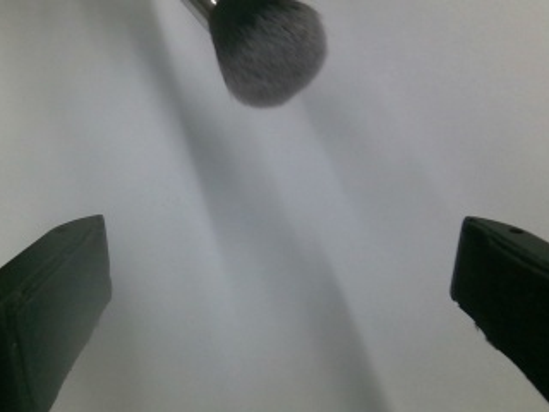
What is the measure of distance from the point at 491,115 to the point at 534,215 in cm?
5.6

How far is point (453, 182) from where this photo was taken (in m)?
0.188

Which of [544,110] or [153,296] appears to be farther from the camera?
[544,110]

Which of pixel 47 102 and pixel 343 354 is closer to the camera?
pixel 343 354

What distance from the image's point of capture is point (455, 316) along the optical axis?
0.539ft

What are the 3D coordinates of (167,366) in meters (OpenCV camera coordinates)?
(-0.045, 0.068, 0.154)

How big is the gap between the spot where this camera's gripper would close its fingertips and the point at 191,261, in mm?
72

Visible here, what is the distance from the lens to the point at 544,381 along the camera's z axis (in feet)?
0.240

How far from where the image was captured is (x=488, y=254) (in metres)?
0.086

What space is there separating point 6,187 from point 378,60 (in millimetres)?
213

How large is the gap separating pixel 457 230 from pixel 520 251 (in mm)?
106

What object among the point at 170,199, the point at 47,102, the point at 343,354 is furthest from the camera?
the point at 47,102

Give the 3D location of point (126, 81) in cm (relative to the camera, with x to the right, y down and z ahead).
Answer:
(-8.5, -7.2, 20.8)

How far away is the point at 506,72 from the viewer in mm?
214

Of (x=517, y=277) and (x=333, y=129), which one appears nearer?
(x=517, y=277)

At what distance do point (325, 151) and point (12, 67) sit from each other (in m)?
0.192

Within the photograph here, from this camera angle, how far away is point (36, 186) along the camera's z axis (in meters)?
0.183

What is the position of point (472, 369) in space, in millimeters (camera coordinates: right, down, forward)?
(80, 67, 157)

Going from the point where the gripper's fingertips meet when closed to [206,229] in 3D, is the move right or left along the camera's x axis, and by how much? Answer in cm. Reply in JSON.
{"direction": "left", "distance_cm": 3.3}

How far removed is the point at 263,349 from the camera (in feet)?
0.517

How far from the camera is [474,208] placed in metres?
0.183

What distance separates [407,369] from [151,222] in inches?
5.11

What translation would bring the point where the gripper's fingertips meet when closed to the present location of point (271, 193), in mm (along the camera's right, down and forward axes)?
(-2, -13, 71)

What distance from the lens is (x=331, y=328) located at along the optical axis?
0.161 meters

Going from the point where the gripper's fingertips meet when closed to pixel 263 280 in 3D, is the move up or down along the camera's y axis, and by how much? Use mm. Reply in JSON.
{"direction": "down", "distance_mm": 27}

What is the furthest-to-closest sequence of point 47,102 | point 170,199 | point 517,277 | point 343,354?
point 47,102 → point 170,199 → point 343,354 → point 517,277

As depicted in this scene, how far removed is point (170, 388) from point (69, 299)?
99 mm
